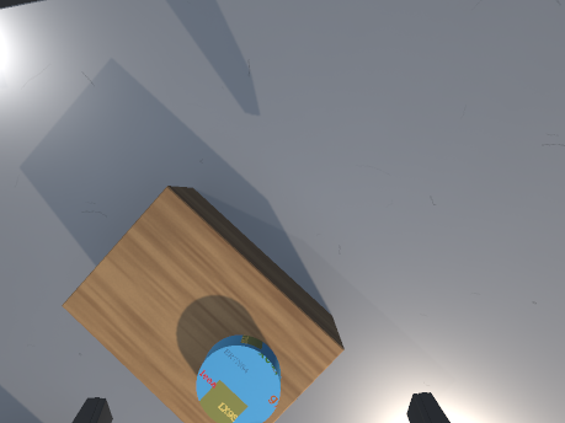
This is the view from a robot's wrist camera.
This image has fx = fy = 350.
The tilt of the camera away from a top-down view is 3°.
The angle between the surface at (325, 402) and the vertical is 90°.
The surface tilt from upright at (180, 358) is 90°.
